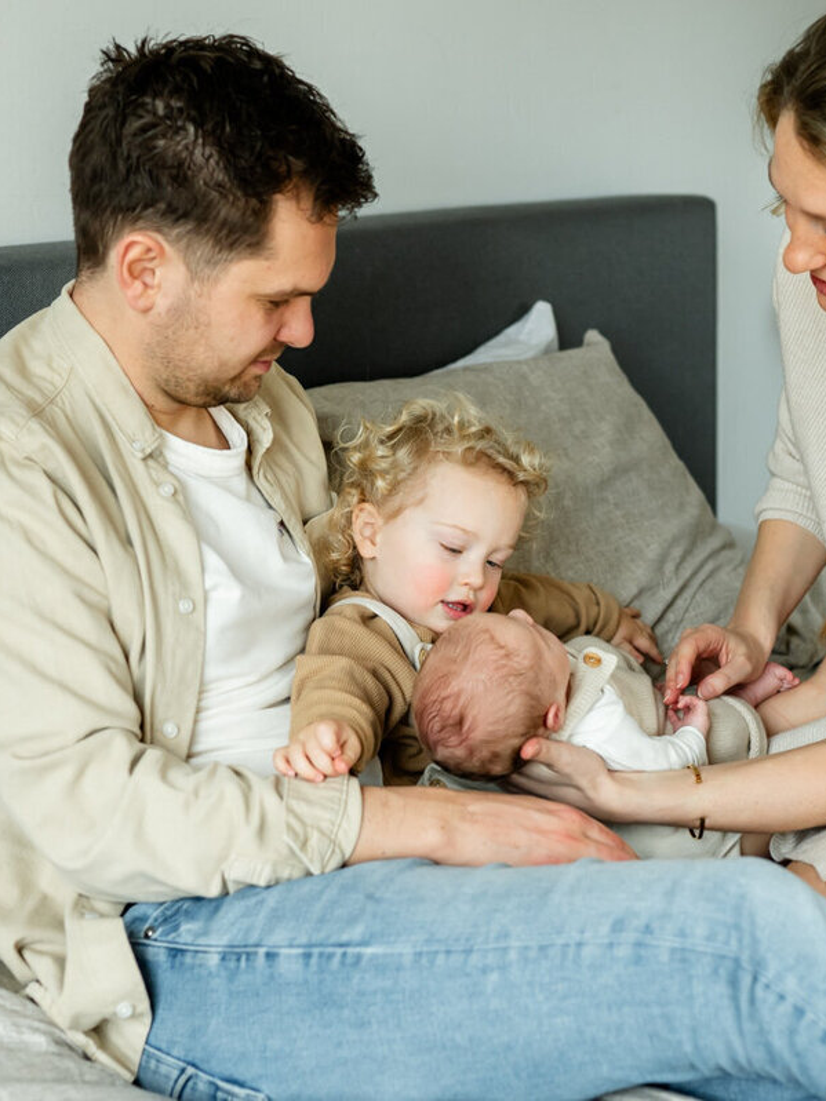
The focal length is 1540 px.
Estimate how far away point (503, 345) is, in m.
2.518
